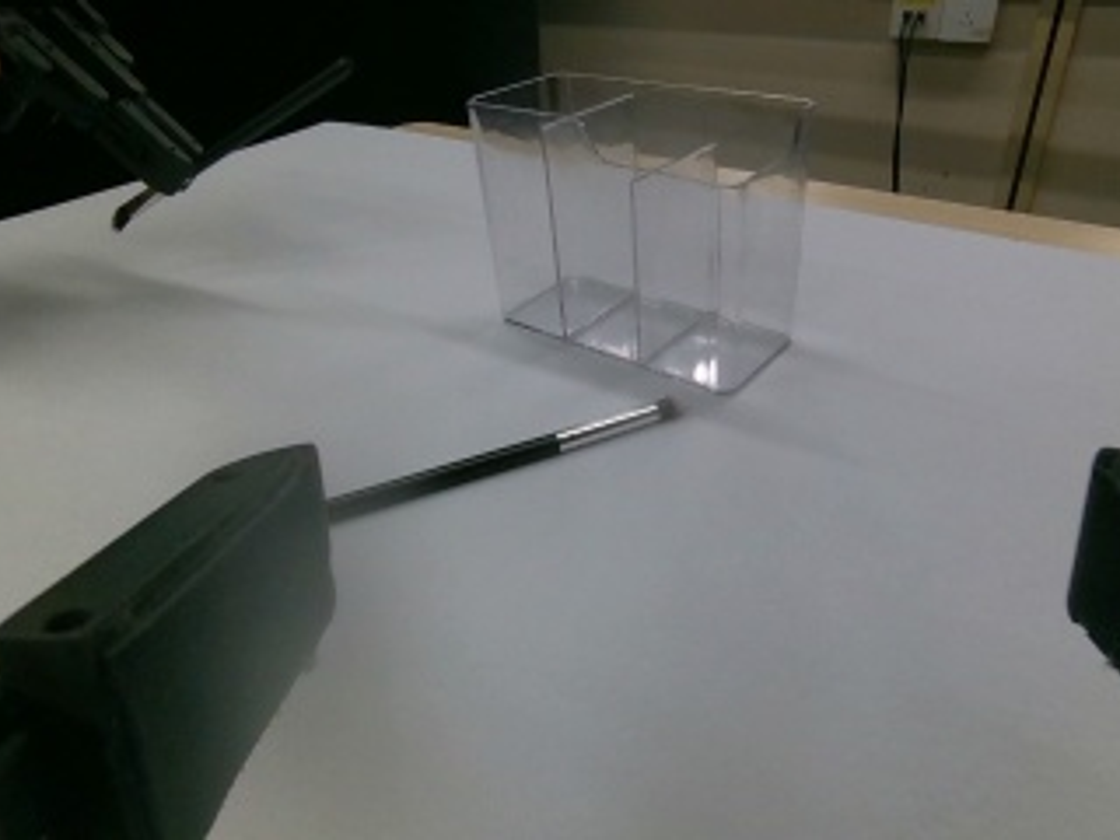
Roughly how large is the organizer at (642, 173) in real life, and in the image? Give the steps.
Physical span ~ 13.1 cm
Opposite edges: (489, 215), (799, 248)
Span in the image = sqrt((799 - 489)**2 + (248 - 215)**2) = 312 px
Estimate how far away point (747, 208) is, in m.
0.26
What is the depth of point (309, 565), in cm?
7.8
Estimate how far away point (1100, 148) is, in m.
1.28
